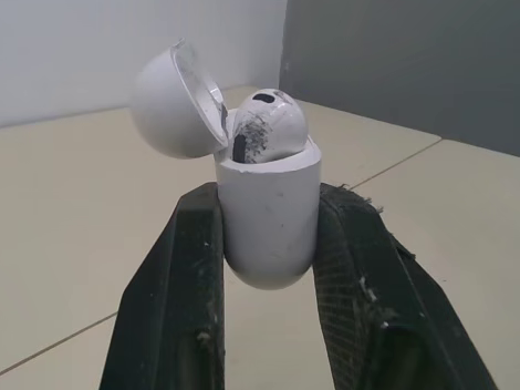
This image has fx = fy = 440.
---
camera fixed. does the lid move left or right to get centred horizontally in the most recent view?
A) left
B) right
B
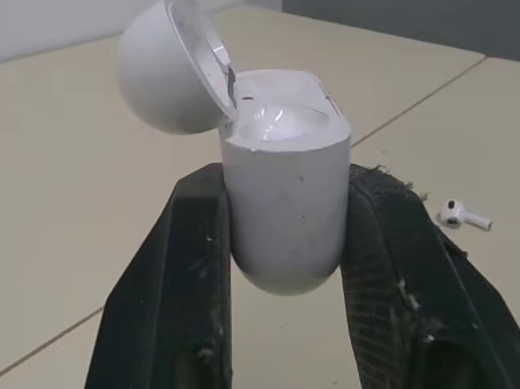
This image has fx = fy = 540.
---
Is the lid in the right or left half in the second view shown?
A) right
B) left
B
